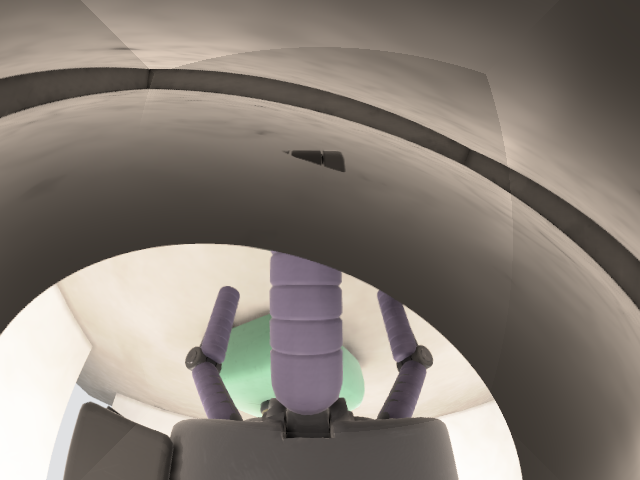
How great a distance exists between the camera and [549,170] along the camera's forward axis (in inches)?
3.59

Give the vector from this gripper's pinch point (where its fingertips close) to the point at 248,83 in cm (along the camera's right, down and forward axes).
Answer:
(-8.9, -21.9, 14.1)

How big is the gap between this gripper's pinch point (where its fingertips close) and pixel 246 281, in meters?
0.538

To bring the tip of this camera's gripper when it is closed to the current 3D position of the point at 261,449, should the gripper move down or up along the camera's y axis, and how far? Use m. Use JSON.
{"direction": "down", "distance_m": 0.025}

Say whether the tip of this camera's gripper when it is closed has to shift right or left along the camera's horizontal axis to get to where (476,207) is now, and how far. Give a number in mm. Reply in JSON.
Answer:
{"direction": "right", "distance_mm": 54}

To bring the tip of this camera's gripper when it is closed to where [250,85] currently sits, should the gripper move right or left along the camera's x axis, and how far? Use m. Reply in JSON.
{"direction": "left", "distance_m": 0.087}

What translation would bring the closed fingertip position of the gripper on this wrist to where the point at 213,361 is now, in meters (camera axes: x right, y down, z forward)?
(-0.049, 0.054, -0.024)

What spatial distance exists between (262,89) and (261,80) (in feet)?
0.043

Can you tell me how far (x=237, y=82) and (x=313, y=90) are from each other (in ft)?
0.342

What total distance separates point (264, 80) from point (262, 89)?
1.3 cm

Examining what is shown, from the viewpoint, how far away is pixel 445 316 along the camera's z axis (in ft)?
0.059

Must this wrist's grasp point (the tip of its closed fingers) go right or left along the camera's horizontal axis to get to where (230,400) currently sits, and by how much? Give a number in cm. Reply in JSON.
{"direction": "left", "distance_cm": 3.2}

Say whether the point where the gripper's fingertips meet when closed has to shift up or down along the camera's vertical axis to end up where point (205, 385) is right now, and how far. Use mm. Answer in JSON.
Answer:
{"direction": "down", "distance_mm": 55}

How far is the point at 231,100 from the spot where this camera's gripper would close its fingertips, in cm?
14.6

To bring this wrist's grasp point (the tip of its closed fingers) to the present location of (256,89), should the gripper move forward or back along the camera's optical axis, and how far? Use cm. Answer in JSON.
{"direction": "forward", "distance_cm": 14.7}

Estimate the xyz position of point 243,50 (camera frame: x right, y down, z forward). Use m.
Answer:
(-0.037, -0.092, 0.090)

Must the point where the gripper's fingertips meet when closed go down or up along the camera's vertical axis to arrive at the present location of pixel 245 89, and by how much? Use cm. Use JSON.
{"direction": "up", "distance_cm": 21.2}

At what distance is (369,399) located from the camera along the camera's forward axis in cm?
119.1

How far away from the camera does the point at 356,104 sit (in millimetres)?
301

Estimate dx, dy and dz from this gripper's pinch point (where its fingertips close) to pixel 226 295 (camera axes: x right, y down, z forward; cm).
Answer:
(-4.9, 2.3, 0.3)
